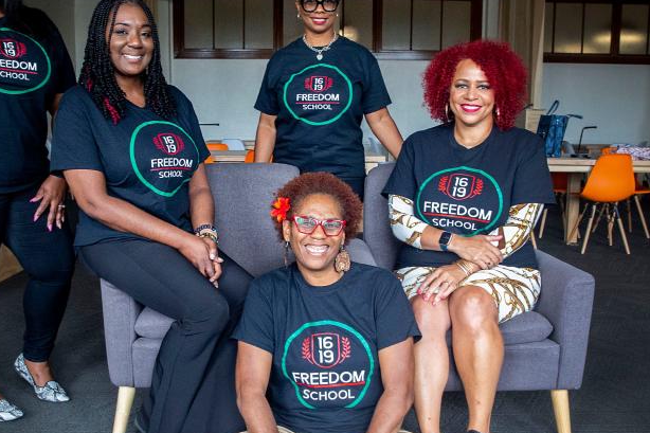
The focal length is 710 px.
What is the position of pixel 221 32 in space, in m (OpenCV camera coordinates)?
(-1.54, -2.73, 10.68)

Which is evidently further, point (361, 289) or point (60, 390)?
point (60, 390)

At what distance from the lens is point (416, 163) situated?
103 inches

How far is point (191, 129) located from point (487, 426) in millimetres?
1389

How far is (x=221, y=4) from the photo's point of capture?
35.0ft

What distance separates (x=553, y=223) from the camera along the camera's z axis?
8268 mm

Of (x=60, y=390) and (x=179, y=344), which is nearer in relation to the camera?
(x=179, y=344)

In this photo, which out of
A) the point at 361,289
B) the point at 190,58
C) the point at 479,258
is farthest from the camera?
the point at 190,58

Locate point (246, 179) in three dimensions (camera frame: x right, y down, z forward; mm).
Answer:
(-304, -141, 2740)

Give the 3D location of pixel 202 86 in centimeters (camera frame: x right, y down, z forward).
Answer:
(-184, -195, 1074)

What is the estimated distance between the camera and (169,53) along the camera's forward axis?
34.4 feet

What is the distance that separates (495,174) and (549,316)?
0.52 m

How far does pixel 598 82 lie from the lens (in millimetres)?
11448

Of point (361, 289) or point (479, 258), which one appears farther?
point (479, 258)

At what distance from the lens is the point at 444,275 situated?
2348mm

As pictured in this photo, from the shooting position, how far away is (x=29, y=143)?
250 centimetres

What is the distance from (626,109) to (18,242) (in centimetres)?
1074

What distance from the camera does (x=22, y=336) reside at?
3.65 meters

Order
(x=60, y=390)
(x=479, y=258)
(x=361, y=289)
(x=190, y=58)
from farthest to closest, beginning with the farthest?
1. (x=190, y=58)
2. (x=60, y=390)
3. (x=479, y=258)
4. (x=361, y=289)

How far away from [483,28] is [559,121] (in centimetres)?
489

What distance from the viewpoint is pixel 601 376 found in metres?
3.22

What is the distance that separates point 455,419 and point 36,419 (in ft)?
5.22

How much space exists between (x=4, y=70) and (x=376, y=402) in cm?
164
